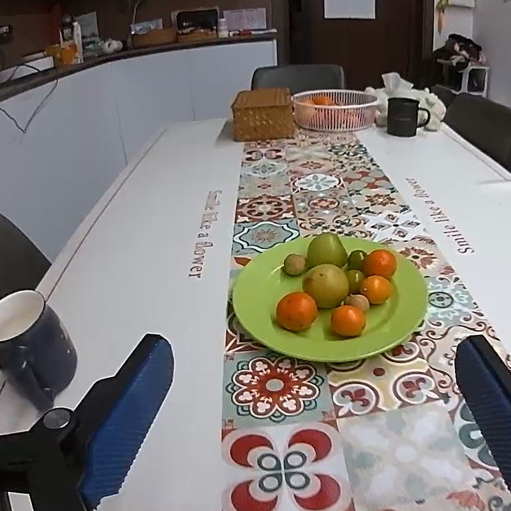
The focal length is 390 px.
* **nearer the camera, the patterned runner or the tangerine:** The tangerine.
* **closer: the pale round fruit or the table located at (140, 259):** The pale round fruit.
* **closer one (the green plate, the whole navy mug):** The whole navy mug.
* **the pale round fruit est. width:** 4.4 cm.
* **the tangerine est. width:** 4.1 cm.
